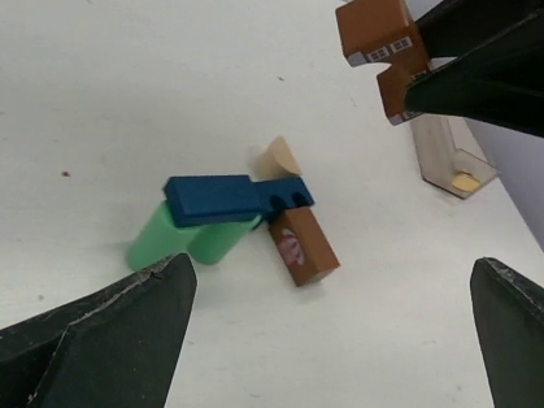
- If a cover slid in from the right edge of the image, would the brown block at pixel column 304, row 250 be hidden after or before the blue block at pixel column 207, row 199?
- Before
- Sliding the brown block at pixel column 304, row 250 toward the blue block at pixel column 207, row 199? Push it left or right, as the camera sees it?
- Left
